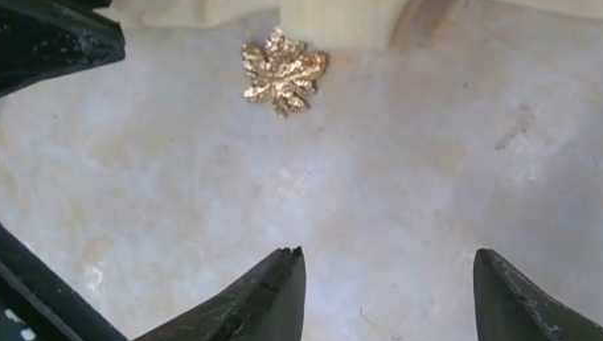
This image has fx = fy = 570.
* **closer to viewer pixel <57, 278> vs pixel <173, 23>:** pixel <173, 23>
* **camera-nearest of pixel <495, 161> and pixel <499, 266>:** pixel <499, 266>
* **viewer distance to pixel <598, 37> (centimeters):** 18.3
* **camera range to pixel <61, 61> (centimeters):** 20.2
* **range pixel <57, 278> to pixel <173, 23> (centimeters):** 16.4
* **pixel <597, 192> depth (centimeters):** 18.6
